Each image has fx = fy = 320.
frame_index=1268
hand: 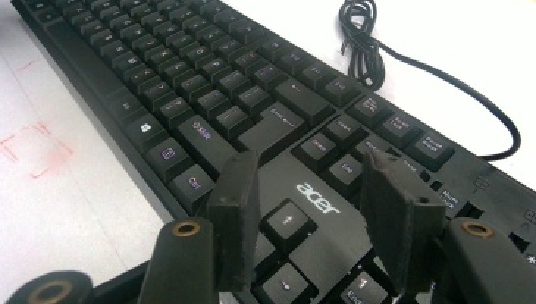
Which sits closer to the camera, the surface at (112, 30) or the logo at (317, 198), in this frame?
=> The logo at (317, 198)
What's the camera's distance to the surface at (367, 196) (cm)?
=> Approx. 9.3 centimetres
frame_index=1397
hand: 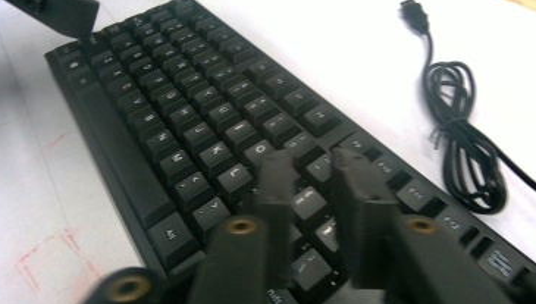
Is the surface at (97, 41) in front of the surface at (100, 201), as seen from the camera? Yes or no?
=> No
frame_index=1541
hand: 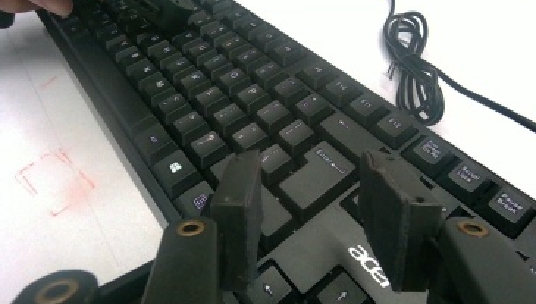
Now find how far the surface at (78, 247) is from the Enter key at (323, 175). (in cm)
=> Approx. 11.9 centimetres
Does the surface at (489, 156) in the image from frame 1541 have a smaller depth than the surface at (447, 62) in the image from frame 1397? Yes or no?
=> Yes
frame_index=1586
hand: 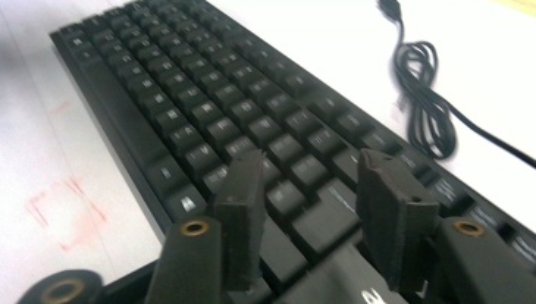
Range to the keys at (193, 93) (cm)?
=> Approx. 20.4 centimetres
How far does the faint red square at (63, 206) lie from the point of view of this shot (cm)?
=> Approx. 17.9 centimetres
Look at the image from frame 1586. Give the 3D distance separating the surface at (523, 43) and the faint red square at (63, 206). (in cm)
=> Approx. 36.0 centimetres
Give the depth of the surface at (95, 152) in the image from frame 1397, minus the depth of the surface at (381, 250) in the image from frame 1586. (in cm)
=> 10.5 centimetres
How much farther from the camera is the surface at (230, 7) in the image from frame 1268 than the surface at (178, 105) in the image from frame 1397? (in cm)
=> 5.4 centimetres
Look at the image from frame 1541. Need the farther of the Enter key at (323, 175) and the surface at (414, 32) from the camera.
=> The surface at (414, 32)
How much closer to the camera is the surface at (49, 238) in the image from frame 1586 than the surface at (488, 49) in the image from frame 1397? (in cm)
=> 7.7 centimetres
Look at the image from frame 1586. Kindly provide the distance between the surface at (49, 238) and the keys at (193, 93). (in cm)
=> Approx. 11.1 centimetres
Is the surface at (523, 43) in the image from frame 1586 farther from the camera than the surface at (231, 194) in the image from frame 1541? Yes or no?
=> Yes
